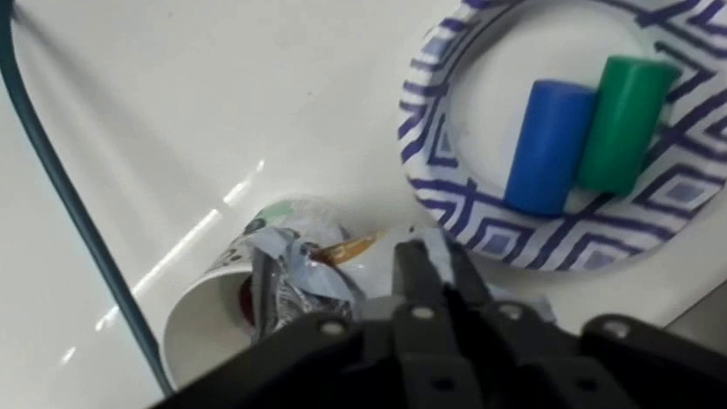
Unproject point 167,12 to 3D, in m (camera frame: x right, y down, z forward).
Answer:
(-0.099, -0.097, 0.319)

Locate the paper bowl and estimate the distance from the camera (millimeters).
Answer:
(707,117), 306 millimeters

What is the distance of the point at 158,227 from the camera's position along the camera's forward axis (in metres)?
0.362

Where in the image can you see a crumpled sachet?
(373, 264)

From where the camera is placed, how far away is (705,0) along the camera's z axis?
0.906 feet

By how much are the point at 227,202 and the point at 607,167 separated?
0.196 metres

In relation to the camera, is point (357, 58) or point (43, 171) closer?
point (357, 58)

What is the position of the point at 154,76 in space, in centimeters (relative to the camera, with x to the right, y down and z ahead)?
(-11.0, -6.7, 33.0)

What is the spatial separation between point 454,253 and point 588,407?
0.232ft

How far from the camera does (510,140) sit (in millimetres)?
333

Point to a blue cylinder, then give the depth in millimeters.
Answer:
(550, 146), 309 millimeters

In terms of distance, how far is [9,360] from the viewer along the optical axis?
1.338 ft

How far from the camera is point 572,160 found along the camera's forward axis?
0.312 meters

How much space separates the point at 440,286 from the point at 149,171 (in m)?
0.247

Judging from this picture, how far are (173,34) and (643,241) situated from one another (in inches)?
9.94

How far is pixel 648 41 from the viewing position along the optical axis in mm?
307

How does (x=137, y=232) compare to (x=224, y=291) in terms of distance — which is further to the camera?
(x=137, y=232)

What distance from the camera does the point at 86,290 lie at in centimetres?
38.4

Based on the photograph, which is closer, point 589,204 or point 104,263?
point 104,263

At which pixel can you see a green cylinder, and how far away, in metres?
[624,124], 0.304 metres

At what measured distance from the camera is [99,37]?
0.324 metres
